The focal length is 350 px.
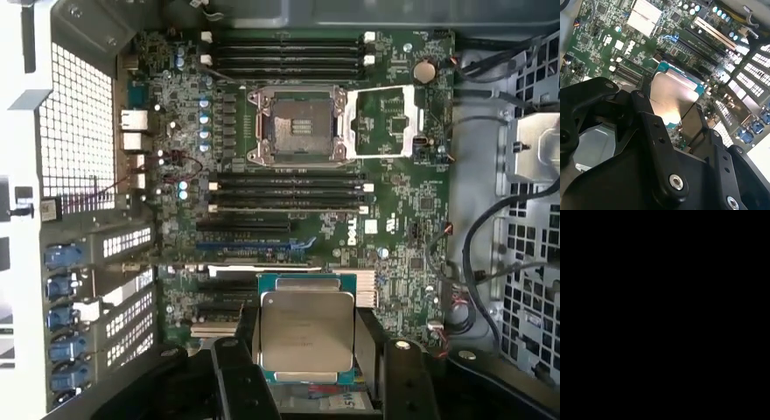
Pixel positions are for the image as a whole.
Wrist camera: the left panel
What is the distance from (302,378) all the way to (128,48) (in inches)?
12.00

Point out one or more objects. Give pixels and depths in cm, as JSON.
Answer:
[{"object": "cpu", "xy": [306, 331], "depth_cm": 15.9}]

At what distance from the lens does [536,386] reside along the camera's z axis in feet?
0.294

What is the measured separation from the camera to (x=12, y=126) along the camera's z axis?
7.22 inches

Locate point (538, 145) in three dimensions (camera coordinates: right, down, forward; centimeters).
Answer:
(18.6, -5.0, 24.8)

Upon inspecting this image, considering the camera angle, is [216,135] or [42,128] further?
[216,135]

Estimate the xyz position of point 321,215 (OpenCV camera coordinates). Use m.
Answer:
(0.039, 0.001, 0.336)

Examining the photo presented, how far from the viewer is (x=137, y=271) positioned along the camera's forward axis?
0.995 feet

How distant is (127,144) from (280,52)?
0.163 metres

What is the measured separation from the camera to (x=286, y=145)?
1.080 feet

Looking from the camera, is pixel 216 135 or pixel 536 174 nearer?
pixel 536 174

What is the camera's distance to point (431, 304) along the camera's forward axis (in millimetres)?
342

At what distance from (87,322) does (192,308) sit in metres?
0.119

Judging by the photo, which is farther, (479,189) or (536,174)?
(479,189)

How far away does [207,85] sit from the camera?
327mm

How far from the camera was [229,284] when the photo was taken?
1.120ft

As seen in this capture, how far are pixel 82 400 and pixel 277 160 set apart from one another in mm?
272

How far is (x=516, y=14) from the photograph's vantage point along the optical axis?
0.298 m
